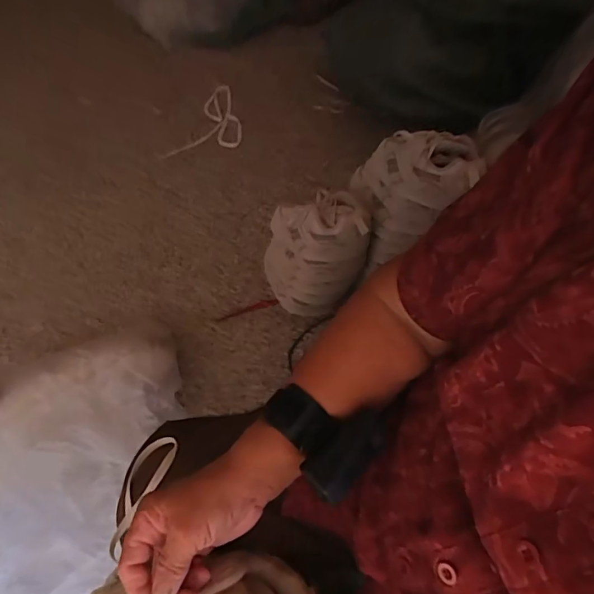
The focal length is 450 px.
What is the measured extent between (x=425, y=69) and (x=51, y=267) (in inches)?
37.30

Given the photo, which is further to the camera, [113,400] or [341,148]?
[341,148]

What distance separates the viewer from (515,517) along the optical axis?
0.226 m

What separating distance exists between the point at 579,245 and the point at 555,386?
6.9 centimetres

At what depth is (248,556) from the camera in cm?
38.7

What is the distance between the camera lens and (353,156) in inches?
42.13

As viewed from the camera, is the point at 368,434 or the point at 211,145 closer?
the point at 368,434

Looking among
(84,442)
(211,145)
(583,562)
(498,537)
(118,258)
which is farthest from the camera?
(211,145)

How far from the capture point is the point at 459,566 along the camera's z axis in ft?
0.859

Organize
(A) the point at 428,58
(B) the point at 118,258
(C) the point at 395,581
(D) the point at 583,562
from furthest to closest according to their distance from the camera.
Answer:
(B) the point at 118,258
(A) the point at 428,58
(C) the point at 395,581
(D) the point at 583,562

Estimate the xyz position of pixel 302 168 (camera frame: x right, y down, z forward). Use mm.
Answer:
(14, -329, 1137)

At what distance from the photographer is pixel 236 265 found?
1.017 m

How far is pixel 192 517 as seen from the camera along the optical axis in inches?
12.20

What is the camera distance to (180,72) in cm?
130.4

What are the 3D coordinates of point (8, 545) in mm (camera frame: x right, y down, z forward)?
(-413, 355, 637)

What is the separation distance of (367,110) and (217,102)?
1.479 feet

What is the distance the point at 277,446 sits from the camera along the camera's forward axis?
342 mm

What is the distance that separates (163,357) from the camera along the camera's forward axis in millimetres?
786

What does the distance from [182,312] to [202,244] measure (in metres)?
0.183

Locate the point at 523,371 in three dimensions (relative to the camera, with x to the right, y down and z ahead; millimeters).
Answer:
(120, 40, 236)

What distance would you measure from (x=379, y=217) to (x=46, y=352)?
742 millimetres

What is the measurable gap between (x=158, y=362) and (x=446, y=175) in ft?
1.835
